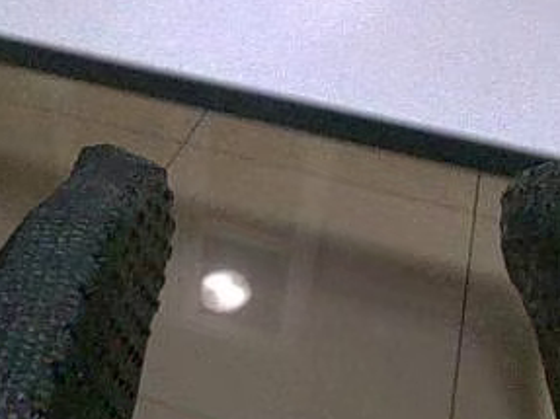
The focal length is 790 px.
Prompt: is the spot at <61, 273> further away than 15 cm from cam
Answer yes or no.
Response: No.

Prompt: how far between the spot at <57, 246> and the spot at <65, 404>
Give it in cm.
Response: Best guess: 1.6 cm.

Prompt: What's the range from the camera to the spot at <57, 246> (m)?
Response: About 0.075 m.

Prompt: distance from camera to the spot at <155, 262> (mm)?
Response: Around 99 mm.

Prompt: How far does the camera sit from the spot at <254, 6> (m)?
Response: The camera is 0.385 m from the spot at <254, 6>.

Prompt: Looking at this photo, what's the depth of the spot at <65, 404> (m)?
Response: Close to 0.065 m.

